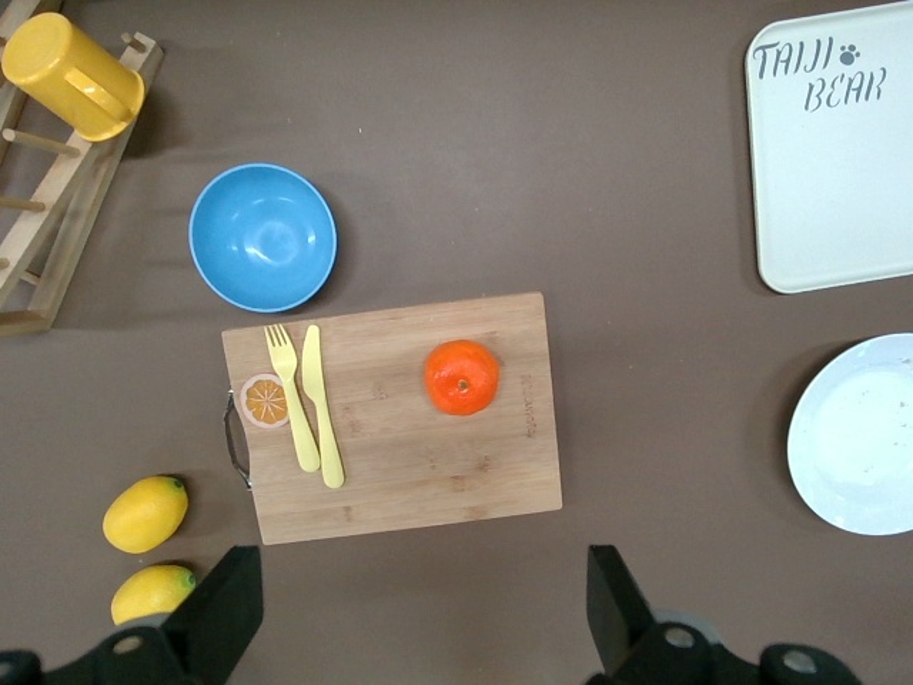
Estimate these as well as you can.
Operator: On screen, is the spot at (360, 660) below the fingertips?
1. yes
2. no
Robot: 1.
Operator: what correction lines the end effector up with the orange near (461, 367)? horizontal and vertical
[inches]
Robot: Right: 0.4 inches and up: 0.6 inches
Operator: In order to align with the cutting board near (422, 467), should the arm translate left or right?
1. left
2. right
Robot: 1.
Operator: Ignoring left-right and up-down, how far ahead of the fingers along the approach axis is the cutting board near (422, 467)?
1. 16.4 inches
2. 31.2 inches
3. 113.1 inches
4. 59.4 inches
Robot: 1.
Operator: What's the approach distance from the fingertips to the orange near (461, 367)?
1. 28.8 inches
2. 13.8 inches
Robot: 2.
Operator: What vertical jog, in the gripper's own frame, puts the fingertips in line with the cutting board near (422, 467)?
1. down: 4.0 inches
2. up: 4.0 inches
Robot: 1.
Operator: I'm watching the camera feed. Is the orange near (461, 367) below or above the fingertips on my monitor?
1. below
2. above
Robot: 2.
